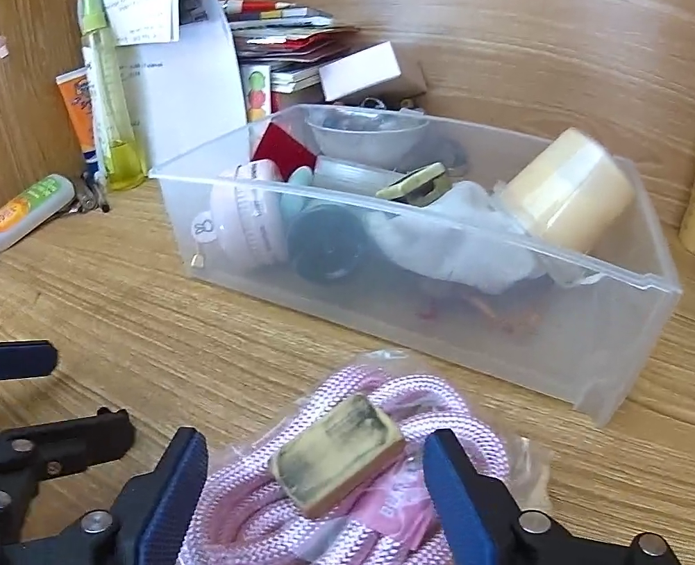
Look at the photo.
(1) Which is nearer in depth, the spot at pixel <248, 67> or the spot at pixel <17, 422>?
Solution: spot at pixel <17, 422>
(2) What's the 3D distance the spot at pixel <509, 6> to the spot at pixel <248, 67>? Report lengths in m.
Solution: 0.239
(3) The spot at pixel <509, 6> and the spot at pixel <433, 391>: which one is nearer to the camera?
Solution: spot at pixel <433, 391>
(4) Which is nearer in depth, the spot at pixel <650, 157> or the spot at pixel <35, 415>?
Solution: spot at pixel <35, 415>
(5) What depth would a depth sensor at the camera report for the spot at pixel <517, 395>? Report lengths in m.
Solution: 0.182
